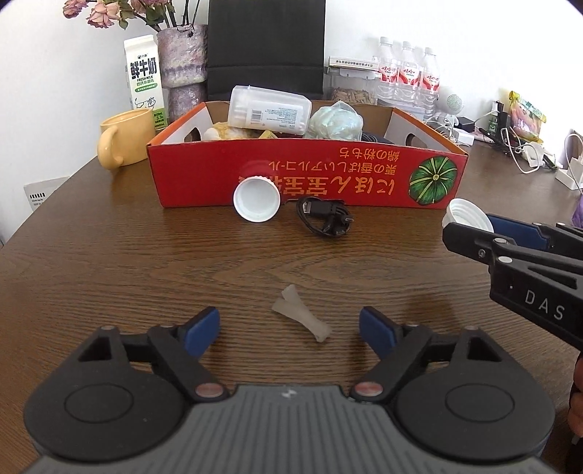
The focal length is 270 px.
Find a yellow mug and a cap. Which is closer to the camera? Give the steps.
Yellow mug: at (126, 133), depth ~ 33.8 cm
Cap: at (255, 196), depth ~ 23.7 cm
Comparison: 23.7 < 33.8
Closer to the camera: cap
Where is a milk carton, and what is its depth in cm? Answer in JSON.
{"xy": [142, 68], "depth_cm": 42.4}
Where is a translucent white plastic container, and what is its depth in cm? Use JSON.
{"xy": [254, 107], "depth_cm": 24.4}
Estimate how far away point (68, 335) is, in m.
0.140
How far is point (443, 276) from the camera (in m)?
0.197
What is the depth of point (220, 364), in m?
0.141
